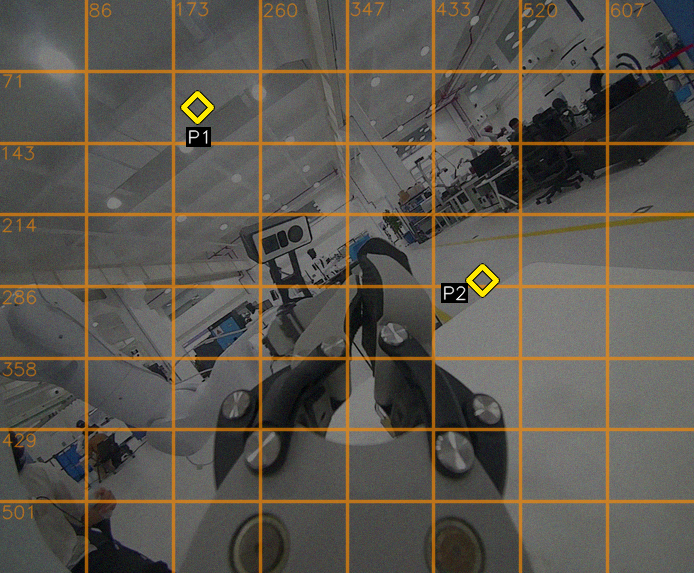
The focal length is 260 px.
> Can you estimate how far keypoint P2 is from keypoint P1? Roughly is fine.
About 14 ft
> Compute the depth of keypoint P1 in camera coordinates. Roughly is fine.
About 11 ft
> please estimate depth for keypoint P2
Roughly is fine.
About 9 ft
